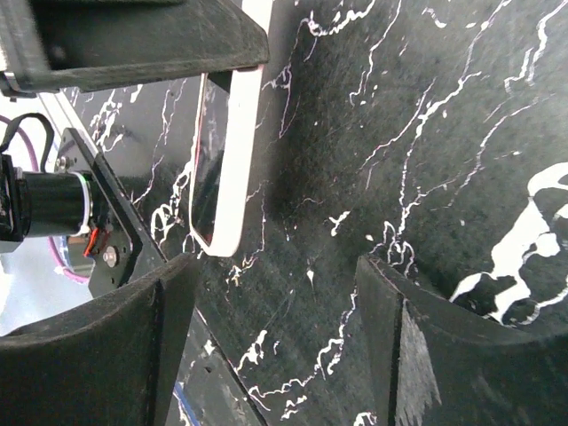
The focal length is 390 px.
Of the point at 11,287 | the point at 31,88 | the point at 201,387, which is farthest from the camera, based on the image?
the point at 11,287

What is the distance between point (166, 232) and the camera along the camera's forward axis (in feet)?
1.016

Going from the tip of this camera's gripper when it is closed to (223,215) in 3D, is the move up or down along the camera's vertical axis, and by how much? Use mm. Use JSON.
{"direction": "up", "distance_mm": 18}

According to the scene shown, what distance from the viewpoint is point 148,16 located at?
5.09 inches

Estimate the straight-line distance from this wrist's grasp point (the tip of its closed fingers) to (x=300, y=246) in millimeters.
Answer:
68

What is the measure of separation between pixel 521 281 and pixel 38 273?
1.900ft

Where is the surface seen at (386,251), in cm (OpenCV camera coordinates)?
(4.8, 1.8, 18.0)

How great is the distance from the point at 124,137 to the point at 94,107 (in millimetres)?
73

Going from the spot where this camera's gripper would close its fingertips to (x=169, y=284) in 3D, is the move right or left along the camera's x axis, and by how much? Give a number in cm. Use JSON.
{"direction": "left", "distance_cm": 3.1}

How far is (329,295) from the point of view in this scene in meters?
0.203

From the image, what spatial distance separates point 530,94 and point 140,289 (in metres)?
0.149

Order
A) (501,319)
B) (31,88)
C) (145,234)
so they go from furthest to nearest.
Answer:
1. (145,234)
2. (501,319)
3. (31,88)

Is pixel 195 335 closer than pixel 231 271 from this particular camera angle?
No

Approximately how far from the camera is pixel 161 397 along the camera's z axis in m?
0.111

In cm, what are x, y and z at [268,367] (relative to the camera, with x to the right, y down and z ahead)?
(-0.9, 9.5, 23.5)

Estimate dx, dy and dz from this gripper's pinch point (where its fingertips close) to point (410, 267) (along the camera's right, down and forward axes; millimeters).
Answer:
(61, 6, 23)

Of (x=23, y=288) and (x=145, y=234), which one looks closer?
(x=145, y=234)

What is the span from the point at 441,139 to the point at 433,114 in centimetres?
1.2

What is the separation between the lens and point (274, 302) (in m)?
0.230

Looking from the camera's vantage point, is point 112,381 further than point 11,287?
No

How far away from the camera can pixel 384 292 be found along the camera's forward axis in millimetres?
103

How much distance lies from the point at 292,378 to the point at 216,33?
184mm

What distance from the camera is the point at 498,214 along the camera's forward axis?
5.81 inches

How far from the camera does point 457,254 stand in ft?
0.520

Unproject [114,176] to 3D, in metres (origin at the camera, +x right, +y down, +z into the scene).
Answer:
(-0.161, -0.035, 0.371)

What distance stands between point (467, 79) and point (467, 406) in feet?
0.445

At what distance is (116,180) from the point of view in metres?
0.369
